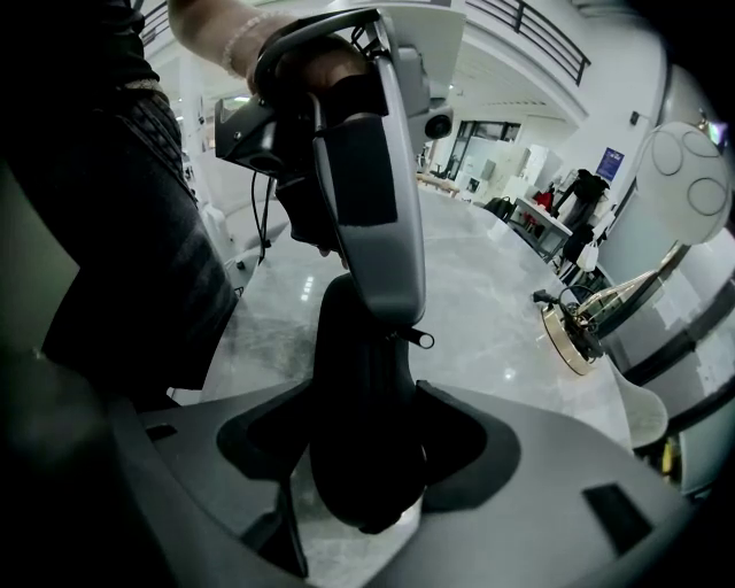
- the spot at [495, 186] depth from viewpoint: 240.8 centimetres
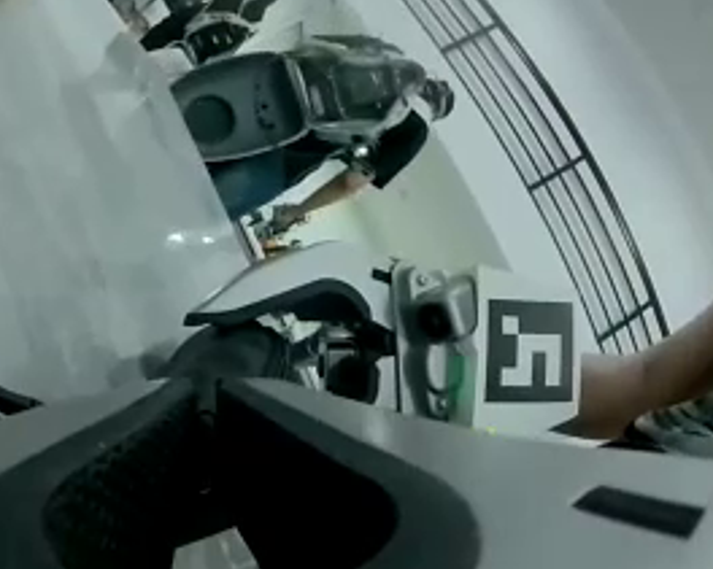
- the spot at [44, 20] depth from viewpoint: 19.4 centimetres
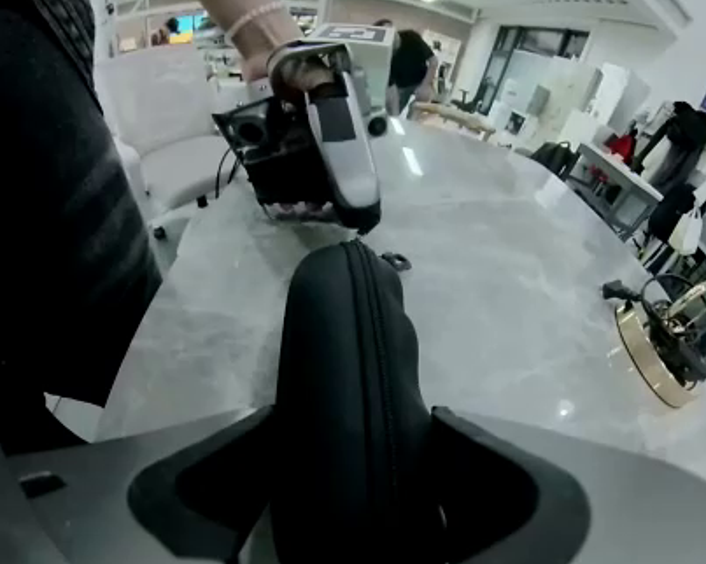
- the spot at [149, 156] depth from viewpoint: 95.9 centimetres
